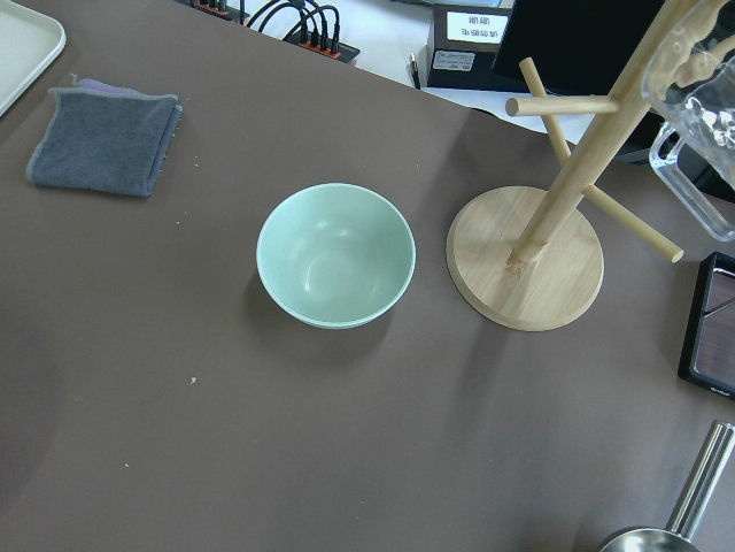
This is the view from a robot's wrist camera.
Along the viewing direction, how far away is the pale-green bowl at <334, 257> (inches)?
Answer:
19.5 inches
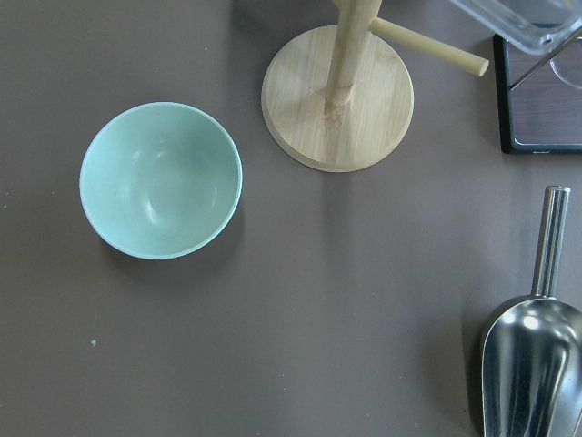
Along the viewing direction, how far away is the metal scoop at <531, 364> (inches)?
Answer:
14.3 inches
